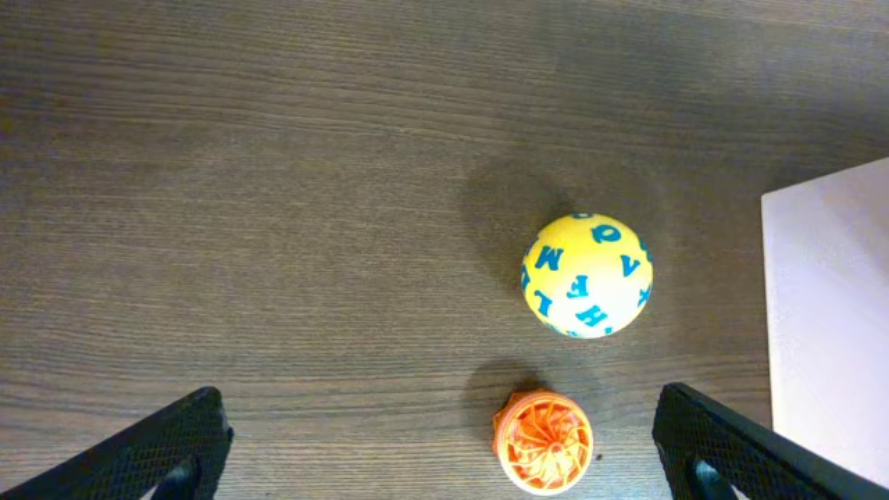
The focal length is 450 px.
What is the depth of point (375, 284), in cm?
26.0
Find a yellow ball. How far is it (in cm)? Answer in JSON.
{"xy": [588, 271], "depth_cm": 21.1}
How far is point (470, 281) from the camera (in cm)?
26.7
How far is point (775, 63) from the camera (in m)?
0.317
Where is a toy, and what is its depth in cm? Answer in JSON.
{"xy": [542, 445], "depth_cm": 23.6}
